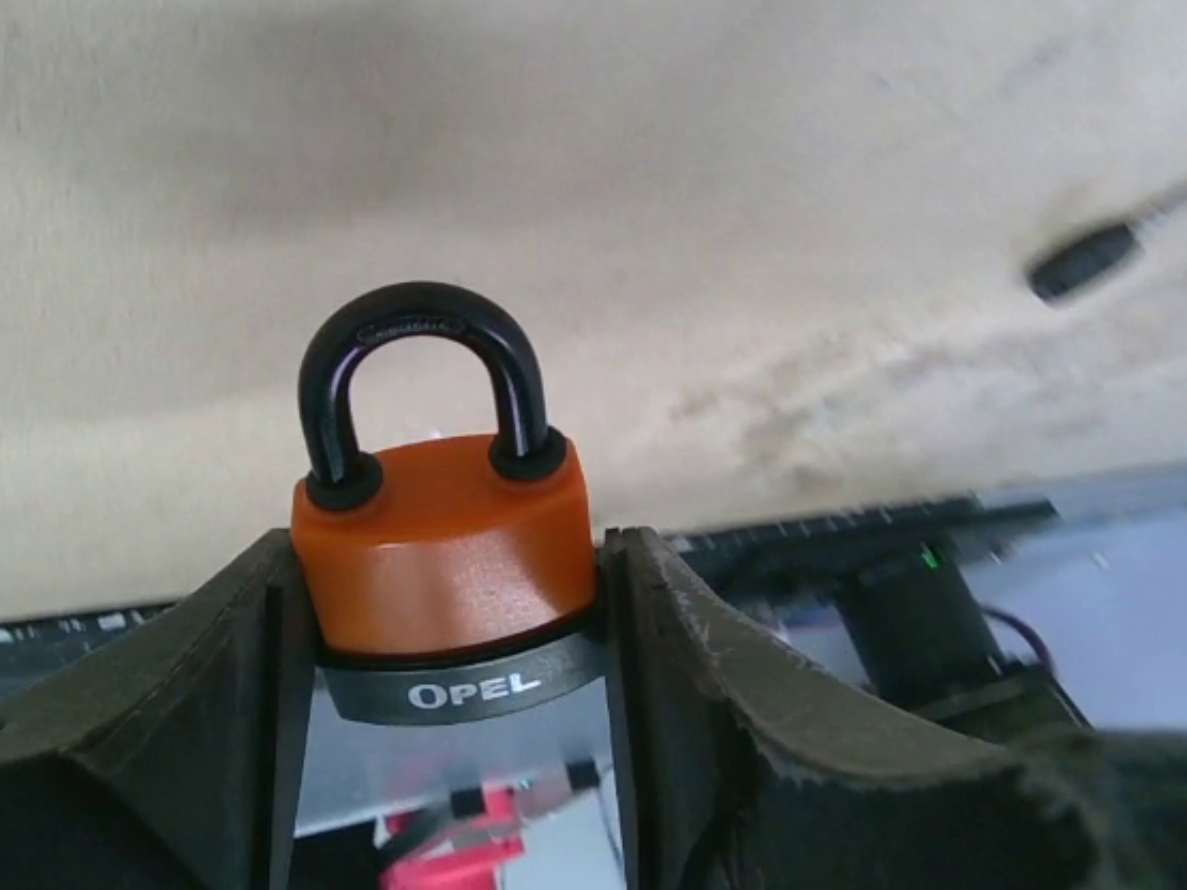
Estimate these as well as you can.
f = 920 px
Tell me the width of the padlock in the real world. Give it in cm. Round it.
4
